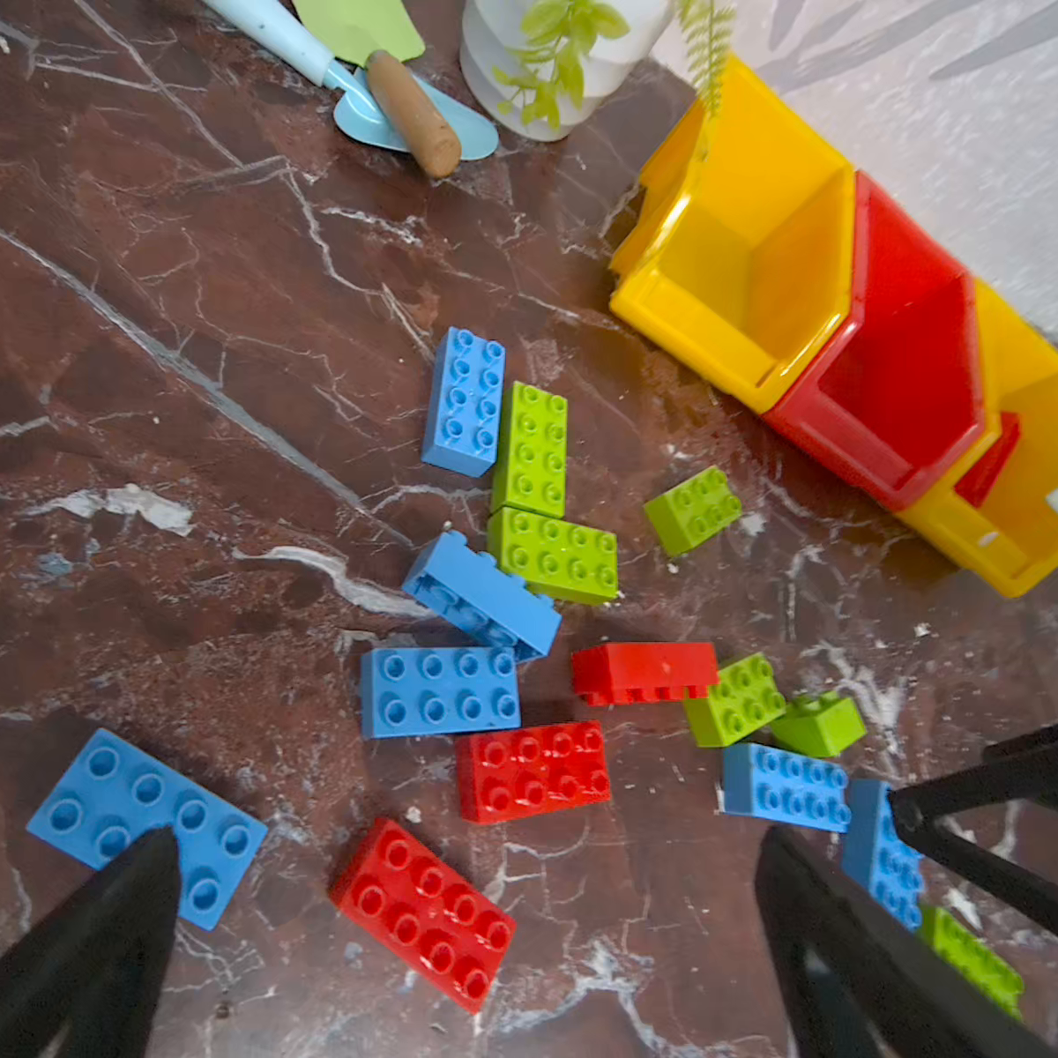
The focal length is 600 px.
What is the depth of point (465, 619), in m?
0.273
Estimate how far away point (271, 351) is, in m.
0.277
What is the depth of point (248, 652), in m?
0.235
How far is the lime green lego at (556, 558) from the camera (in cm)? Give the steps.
True size: about 6.7 cm
Edge pixels: (488, 540), (617, 574)
Size in pixels = sqrt((617 - 488)^2 + (574 - 540)^2) = 133 px
Depth = focal length * true size / size in pixels = 600 * 6.7 / 133 = 30.2 cm
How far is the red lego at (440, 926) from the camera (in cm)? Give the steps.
True size: about 6.8 cm
Edge pixels: (354, 855), (496, 971)
Size in pixels = sqrt((496 - 354)^2 + (971 - 855)^2) = 183 px
Depth = focal length * true size / size in pixels = 600 * 6.8 / 183 = 22.3 cm
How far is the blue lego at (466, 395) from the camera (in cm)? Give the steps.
True size: about 6.8 cm
Edge pixels: (456, 470), (475, 335)
Size in pixels = sqrt((475 - 456)^2 + (470 - 335)^2) = 136 px
Depth = focal length * true size / size in pixels = 600 * 6.8 / 136 = 30.0 cm
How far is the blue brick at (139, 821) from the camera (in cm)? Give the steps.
True size: about 6.4 cm
Edge pixels: (60, 777), (241, 878)
Size in pixels = sqrt((241 - 60)^2 + (878 - 777)^2) = 207 px
Depth = focal length * true size / size in pixels = 600 * 6.4 / 207 = 18.6 cm
